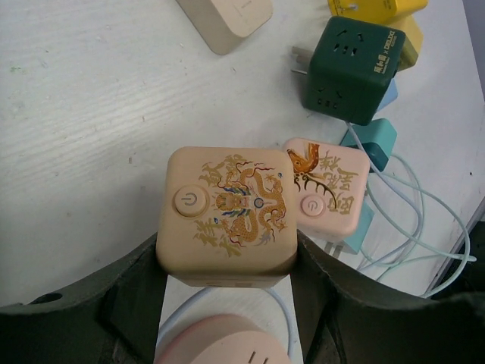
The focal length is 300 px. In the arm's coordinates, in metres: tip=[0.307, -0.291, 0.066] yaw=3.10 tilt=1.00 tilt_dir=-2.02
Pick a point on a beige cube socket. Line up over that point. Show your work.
Beige cube socket: pixel (228, 230)
Going straight down, the gripper lands at: (231, 233)
Gap right in the picture ≈ -0.018 m
Gap up in the picture ≈ 0.006 m
Picture right, in the arm's axes = (cos(yaw), sin(yaw)) = (cos(3.10), sin(3.10)) = (-0.999, 0.042)
Picture up, in the arm's axes = (-sin(yaw), cos(yaw)) = (-0.042, -0.999)
Move = gap right · picture right + gap up · picture up = -0.018 · (-0.999, 0.042) + 0.006 · (-0.042, -0.999) = (0.018, -0.007) m
Target = tip + move = (0.307, -0.291) + (0.018, -0.007) = (0.325, -0.298) m
Distance to move = √(0.018² + (-0.007)²) = 0.019 m
Already lined up (within 0.02 m)? 0.019 < 0.02, so yes
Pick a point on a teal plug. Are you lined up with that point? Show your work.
Teal plug: pixel (377, 136)
Going straight down, the gripper lands at: (231, 233)
Gap right in the picture ≈ 0.155 m
Gap up in the picture ≈ 0.071 m
Picture right, in the arm's axes = (cos(yaw), sin(yaw)) = (cos(3.10), sin(3.10)) = (-0.999, 0.042)
Picture up, in the arm's axes = (-sin(yaw), cos(yaw)) = (-0.042, -0.999)
Move = gap right · picture right + gap up · picture up = 0.155 · (-0.999, 0.042) + 0.071 · (-0.042, -0.999) = (-0.158, -0.064) m
Target = tip + move = (0.307, -0.291) + (-0.158, -0.064) = (0.149, -0.355) m
Distance to move = √((-0.158)² + (-0.064)²) = 0.170 m
Lined up (within 0.02 m)? 0.170 ≥ 0.02, so no
